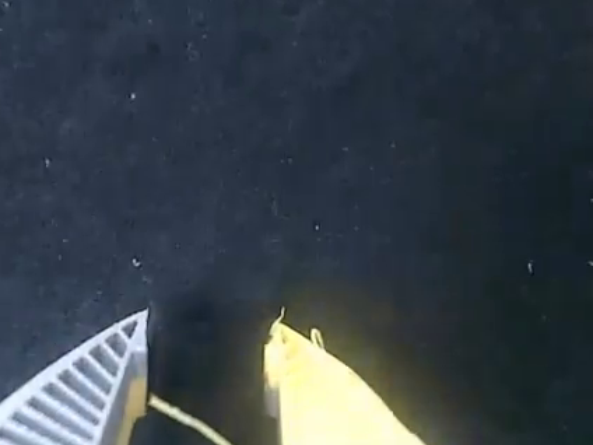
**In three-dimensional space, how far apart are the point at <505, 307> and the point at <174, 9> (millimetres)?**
108 millimetres

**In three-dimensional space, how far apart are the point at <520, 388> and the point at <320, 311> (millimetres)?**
50 millimetres

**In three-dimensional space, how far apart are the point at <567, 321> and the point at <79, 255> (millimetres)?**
118 millimetres

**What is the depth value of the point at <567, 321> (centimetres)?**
16.1 centimetres

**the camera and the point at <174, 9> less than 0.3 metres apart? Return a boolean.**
True

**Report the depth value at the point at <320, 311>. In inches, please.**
6.0 inches

